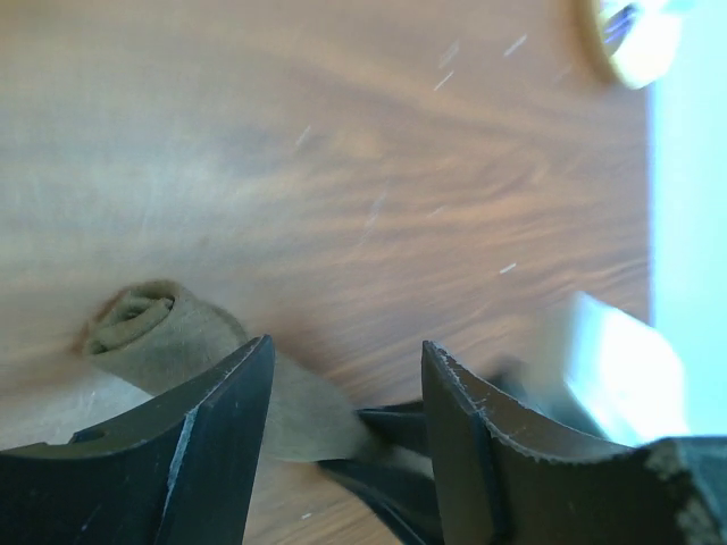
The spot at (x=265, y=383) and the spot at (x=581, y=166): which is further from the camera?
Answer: The spot at (x=581, y=166).
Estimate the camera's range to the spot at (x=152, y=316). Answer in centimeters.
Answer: Approx. 19.6 cm.
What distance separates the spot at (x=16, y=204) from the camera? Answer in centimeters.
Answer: Approx. 17.3 cm.
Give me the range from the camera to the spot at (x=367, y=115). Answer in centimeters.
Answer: Approx. 28.6 cm.
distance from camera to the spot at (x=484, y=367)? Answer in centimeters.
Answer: Approx. 37.8 cm.
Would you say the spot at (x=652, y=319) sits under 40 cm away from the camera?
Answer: No.
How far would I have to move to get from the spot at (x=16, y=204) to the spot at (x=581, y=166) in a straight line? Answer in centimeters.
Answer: Approx. 49.1 cm.
